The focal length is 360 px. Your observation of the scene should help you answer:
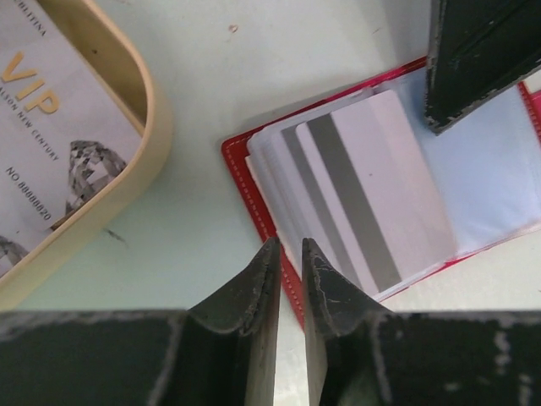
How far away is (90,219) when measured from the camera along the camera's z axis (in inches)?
5.80

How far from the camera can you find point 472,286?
0.184 meters

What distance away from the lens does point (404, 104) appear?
175mm

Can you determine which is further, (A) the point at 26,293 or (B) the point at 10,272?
(A) the point at 26,293

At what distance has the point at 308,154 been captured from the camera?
164mm

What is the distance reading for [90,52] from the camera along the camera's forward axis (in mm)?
153

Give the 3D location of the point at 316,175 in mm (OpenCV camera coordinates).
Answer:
(21, -12, 164)

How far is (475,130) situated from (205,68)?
137 millimetres

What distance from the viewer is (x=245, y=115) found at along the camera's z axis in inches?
7.13

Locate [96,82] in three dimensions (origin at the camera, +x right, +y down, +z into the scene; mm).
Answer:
(-70, -49, 151)

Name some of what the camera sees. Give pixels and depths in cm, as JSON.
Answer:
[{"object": "beige tray", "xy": [155, 118], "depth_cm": 13.8}, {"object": "red card holder", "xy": [239, 173], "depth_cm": 17.4}]

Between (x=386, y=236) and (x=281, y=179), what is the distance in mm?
55

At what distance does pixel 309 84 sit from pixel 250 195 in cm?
6.4

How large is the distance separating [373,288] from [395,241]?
0.079 feet

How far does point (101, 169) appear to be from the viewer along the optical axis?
0.151 meters

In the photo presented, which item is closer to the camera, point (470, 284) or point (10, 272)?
point (10, 272)

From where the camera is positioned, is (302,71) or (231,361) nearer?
(231,361)

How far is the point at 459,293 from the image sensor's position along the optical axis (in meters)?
0.184
